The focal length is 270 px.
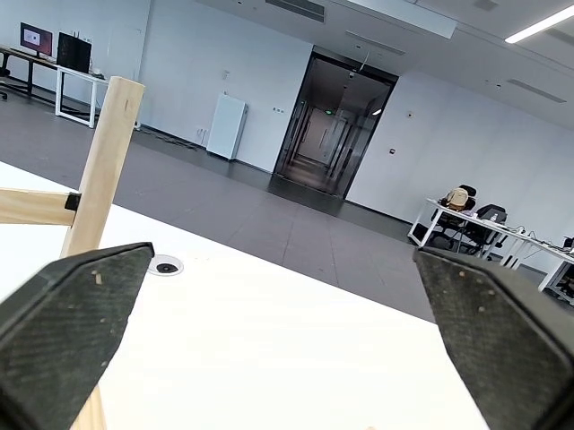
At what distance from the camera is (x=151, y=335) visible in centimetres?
29.1

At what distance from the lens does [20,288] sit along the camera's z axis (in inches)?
2.16

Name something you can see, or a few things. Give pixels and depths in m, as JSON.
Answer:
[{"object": "round grommet", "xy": [165, 266], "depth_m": 0.410}, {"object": "upright leg", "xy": [103, 161], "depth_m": 0.208}]

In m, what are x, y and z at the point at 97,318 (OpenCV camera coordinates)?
(-0.047, 0.022, 0.068)

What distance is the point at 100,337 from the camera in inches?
2.75

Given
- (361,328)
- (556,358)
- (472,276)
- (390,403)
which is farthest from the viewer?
(361,328)

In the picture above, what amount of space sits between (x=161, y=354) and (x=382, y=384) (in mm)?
265

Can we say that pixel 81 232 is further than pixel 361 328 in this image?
No

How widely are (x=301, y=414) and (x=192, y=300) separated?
0.192m

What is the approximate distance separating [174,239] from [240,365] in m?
0.280

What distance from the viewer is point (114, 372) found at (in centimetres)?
24.1

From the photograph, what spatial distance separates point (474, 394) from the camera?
0.070 m

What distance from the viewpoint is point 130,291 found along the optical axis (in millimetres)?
84

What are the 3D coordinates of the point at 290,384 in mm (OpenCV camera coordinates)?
(5, 166, 296)

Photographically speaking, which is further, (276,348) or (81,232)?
(276,348)

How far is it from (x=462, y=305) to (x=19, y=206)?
0.864 feet

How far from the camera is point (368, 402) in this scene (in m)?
0.311

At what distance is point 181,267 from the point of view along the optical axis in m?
0.423
